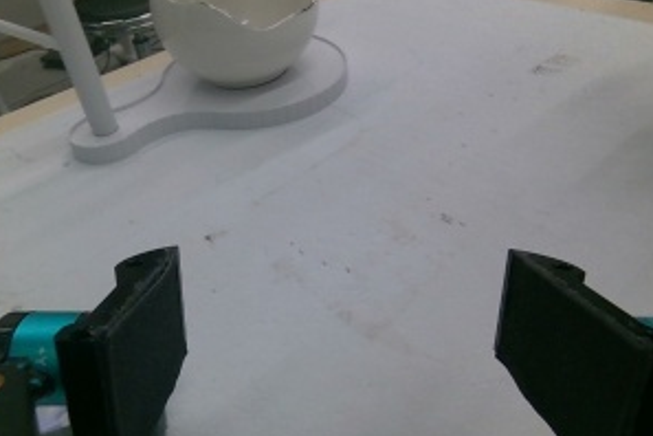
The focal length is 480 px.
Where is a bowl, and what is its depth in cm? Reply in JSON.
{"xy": [236, 34], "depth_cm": 34.4}
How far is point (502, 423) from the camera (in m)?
0.197
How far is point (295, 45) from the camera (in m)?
0.375
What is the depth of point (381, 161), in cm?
33.6
